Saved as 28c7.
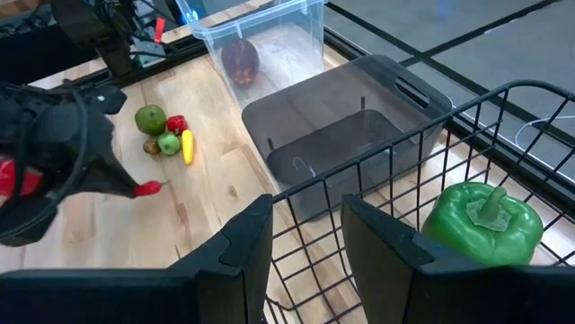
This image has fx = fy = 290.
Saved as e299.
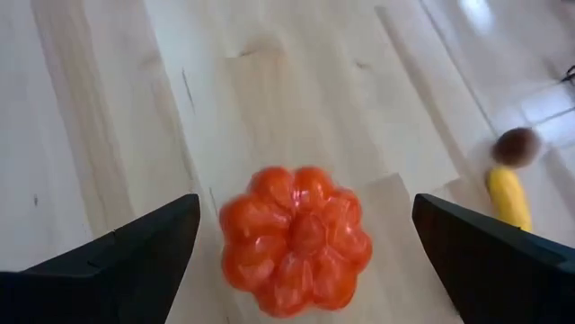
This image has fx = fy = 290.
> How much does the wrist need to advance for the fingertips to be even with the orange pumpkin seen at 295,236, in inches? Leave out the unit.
0.8
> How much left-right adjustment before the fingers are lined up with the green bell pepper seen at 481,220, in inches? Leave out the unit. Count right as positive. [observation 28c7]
5.2
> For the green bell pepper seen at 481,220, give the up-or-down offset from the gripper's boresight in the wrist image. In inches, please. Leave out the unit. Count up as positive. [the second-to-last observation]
-2.4
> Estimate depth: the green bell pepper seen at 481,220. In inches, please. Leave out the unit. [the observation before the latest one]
8.4
